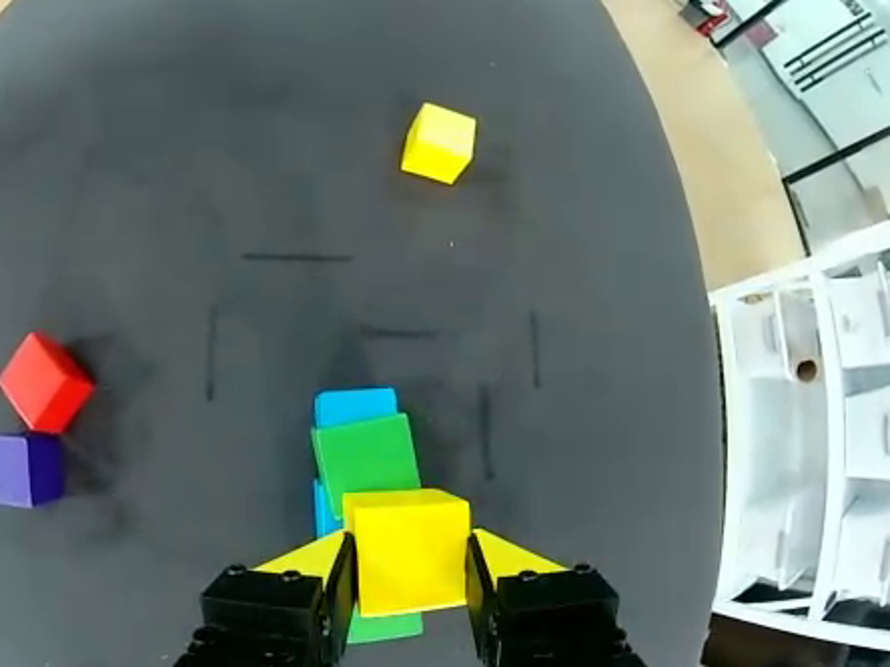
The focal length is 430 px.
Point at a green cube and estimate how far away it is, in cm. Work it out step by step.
Location: (365, 455)
Edge pixels: (321, 474), (413, 457)
Size in the image = sqrt((413 - 321)^2 + (474 - 457)^2) = 94 px
Real size ≈ 3.0 cm
Depth = focal length * real size / size in the image = 430 * 3.0 / 94 = 13.7 cm
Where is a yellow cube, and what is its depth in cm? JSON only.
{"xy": [441, 135], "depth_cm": 19.0}
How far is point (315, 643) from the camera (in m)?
0.07
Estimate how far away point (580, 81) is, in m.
0.27
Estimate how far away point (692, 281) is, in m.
0.28
